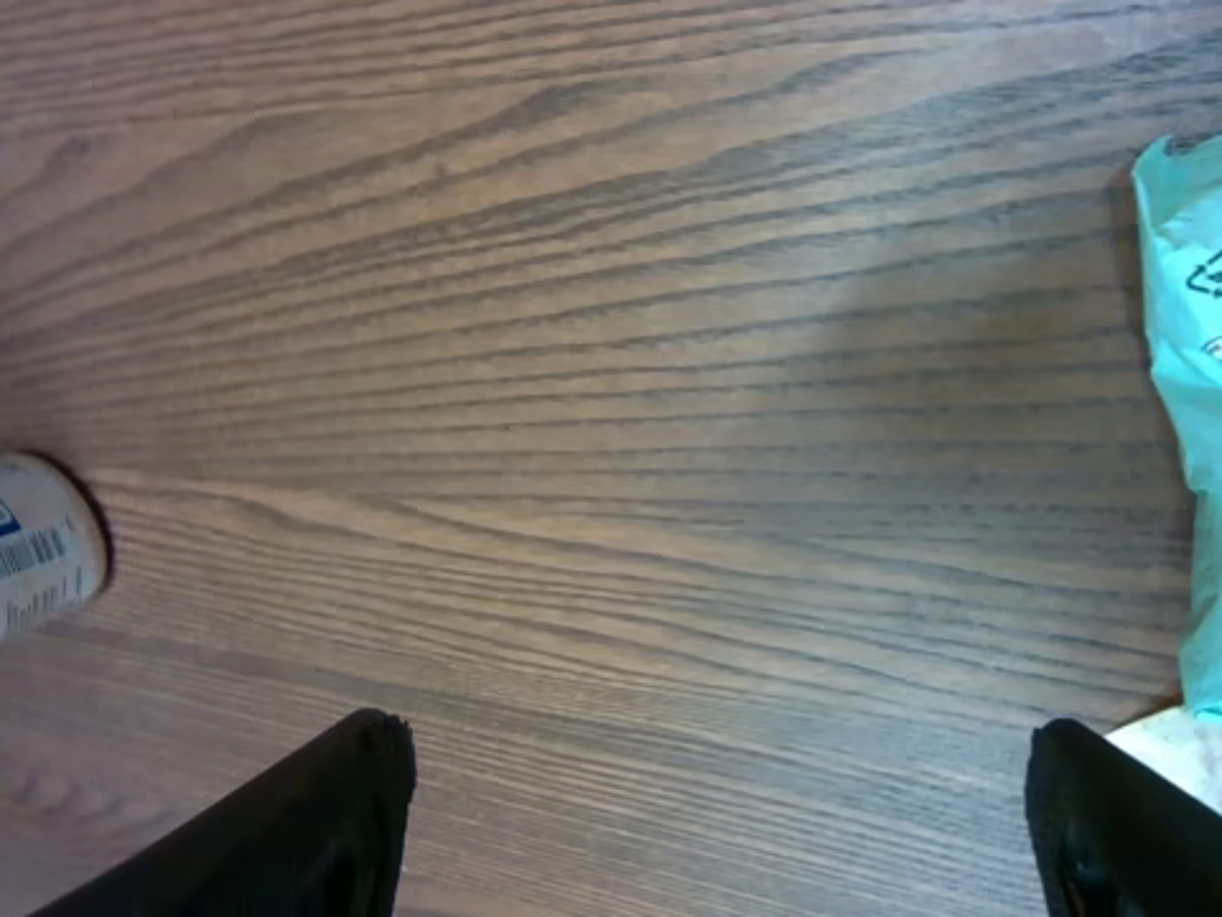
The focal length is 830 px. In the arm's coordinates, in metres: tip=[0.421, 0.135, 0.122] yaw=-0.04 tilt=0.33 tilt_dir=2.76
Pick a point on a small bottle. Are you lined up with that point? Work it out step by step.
Small bottle: at (16, 536)
Where the gripper would land: (892, 442)
Error right in the picture ≈ -0.303 m
Error up in the picture ≈ -0.058 m
Picture right, in the arm's axes = (cos(yaw), sin(yaw)) = (cos(-0.04), sin(-0.04)) = (0.999, -0.040)
Picture up, in the arm's axes = (-sin(yaw), cos(yaw)) = (0.040, 0.999)
Move = error right × picture right + error up × picture up = -0.303 × (0.999, -0.040) + (-0.058) × (0.040, 0.999) = (-0.305, -0.046) m
Target = tip + move = (0.421, 0.135) + (-0.305, -0.046) = (0.116, 0.089) m
Distance to move = √((-0.305)² + (-0.046)²) = 0.308 m
Lined up (within 0.02 m)? 0.308 ≥ 0.02, so no
